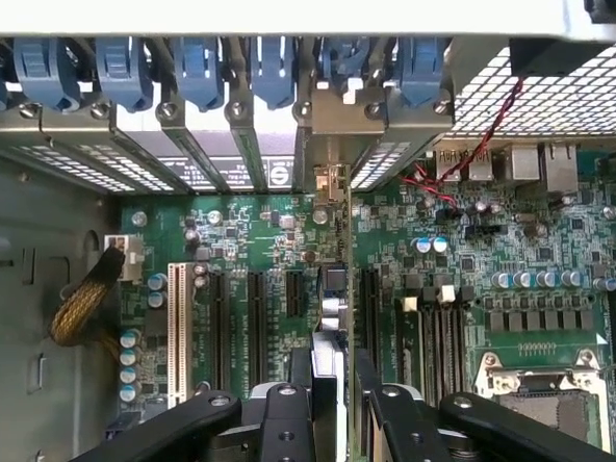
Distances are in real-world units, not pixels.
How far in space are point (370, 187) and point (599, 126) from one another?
0.11 meters

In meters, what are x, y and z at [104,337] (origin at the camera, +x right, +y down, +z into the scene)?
(-0.104, 0.055, 0.205)

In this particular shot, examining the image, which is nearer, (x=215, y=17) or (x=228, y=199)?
(x=215, y=17)

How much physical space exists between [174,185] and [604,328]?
0.819 feet

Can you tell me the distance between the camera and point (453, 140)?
7.93 inches

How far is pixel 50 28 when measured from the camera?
78 mm

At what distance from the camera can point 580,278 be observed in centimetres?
22.8

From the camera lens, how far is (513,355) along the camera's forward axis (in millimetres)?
229

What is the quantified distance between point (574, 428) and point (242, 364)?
0.19m

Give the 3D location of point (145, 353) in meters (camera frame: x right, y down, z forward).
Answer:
(-0.087, 0.065, 0.216)

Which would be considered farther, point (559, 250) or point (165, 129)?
point (559, 250)

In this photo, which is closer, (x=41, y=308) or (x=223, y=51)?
(x=223, y=51)

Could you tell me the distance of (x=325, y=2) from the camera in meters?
0.08

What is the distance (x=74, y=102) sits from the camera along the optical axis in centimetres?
11.3

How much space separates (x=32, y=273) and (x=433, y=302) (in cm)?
18.3

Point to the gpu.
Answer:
[329, 326]

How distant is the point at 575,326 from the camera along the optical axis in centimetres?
22.9

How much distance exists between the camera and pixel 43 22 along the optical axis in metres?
0.08

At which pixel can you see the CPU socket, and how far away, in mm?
(534, 392), 225 mm
